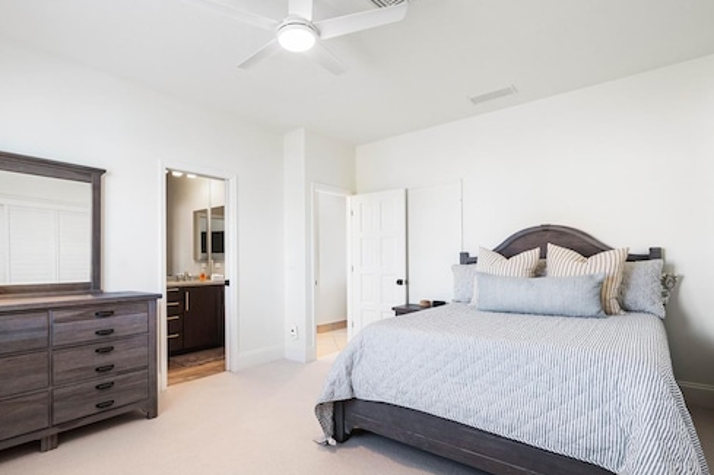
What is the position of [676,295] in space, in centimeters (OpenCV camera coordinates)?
(256, 49, 343)

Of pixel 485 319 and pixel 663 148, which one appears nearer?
pixel 485 319

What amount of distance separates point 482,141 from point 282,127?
2228 millimetres

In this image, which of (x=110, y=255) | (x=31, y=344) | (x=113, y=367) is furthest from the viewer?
(x=110, y=255)

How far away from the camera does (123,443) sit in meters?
2.28

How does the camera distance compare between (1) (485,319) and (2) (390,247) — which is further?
(2) (390,247)

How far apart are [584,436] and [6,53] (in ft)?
13.5

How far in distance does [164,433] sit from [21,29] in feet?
9.49

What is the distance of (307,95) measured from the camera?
3723 millimetres

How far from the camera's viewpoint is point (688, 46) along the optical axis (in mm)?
3241

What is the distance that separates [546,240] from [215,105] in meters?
3.47

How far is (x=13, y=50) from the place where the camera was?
261 centimetres

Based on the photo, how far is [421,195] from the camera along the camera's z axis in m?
4.79

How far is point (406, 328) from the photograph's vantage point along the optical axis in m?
2.34

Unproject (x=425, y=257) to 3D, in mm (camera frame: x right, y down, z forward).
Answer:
(775, 256, 4704)

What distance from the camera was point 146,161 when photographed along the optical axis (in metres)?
3.36

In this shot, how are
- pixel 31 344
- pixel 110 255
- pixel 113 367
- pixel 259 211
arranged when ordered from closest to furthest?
1. pixel 31 344
2. pixel 113 367
3. pixel 110 255
4. pixel 259 211

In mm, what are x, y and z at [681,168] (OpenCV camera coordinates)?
(2574, -535, 3479)

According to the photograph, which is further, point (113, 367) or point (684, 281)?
point (684, 281)

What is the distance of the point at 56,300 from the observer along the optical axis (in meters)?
2.29

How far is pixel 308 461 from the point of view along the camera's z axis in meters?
2.17

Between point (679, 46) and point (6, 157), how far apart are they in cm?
489

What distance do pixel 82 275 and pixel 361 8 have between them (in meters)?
2.77
